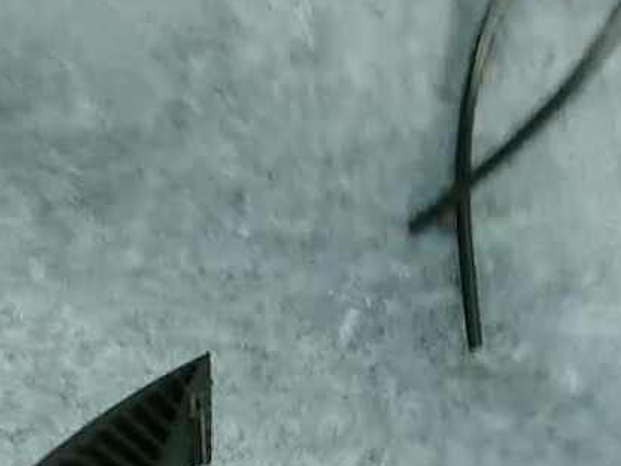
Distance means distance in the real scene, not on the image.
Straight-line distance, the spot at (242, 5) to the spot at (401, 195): 6.3 centimetres.
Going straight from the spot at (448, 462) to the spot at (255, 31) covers 12.5 centimetres.
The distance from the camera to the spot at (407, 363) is 18.6 centimetres.
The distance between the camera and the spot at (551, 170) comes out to 18.1 centimetres.
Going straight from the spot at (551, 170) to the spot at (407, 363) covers 6.1 centimetres.
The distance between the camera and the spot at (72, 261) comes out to 18.5 centimetres.
